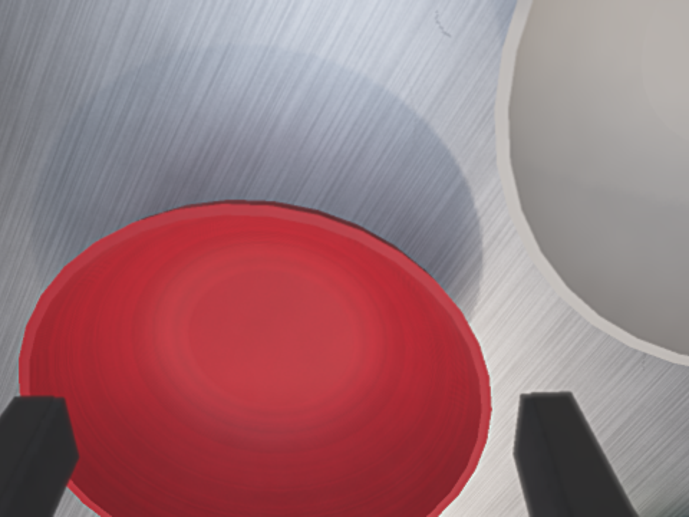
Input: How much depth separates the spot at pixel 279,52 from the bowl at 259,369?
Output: ~5.0 cm
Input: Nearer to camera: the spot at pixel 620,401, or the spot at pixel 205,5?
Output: The spot at pixel 205,5
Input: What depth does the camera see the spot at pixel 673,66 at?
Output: ~20.5 cm
